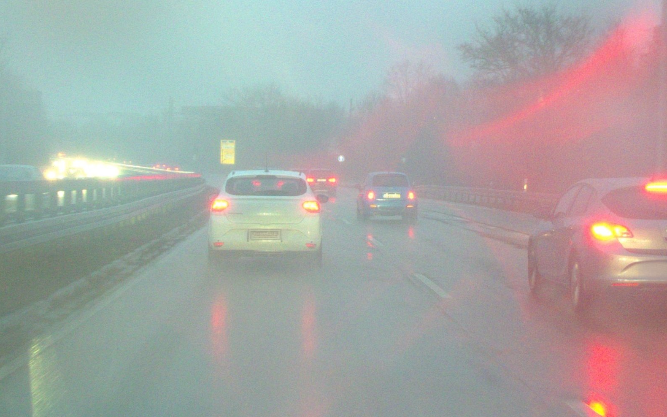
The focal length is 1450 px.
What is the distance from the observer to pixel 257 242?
67.1ft

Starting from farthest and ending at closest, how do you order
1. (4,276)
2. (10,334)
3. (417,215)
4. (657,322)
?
(417,215) → (4,276) → (657,322) → (10,334)

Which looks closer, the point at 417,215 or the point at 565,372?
the point at 565,372

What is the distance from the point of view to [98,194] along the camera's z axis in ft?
85.4

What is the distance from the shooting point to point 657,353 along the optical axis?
46.5 ft

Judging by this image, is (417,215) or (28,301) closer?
(28,301)

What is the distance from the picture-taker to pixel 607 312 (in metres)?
14.4

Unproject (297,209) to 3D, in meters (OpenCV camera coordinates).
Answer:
(-0.52, 0.01, 20.57)

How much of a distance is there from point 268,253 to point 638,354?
7.38m

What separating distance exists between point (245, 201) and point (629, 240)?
24.5 feet

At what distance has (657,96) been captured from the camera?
14.2m

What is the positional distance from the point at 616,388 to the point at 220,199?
7.85 meters

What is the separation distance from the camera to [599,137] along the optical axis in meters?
14.4

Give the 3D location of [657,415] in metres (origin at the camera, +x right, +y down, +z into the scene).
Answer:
(3.15, 1.99, 14.11)

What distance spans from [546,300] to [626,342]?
0.87 m

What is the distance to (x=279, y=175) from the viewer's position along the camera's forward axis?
68.0 feet

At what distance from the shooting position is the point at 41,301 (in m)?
15.5

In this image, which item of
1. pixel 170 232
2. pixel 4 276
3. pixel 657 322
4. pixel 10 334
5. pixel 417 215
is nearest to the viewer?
pixel 10 334

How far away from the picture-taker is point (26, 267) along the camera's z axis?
63.6 ft

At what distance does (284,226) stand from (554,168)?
6.85m

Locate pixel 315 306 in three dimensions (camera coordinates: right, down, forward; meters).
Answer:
(-0.25, 1.39, 20.54)

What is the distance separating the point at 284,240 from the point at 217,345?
5.75ft

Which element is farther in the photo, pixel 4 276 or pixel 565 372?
pixel 4 276
